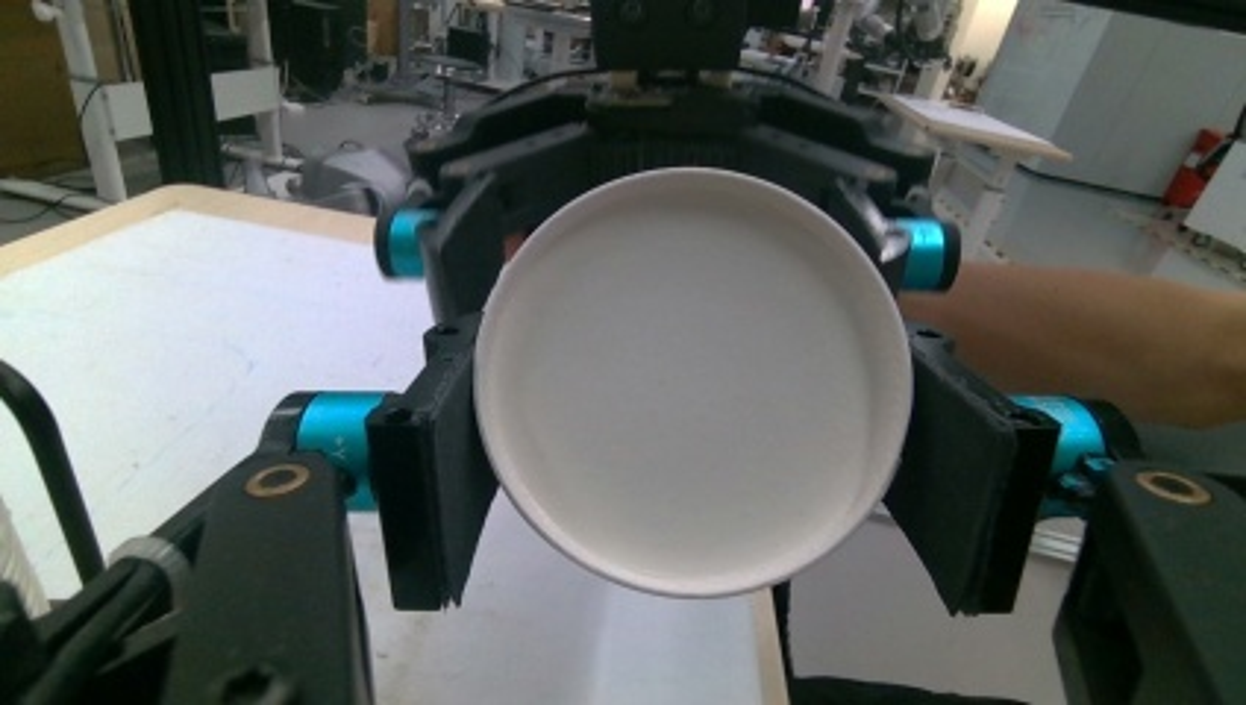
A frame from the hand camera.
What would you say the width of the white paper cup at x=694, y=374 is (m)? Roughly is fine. Approximately 0.06 m
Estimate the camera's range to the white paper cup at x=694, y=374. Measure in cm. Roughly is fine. Approximately 9 cm
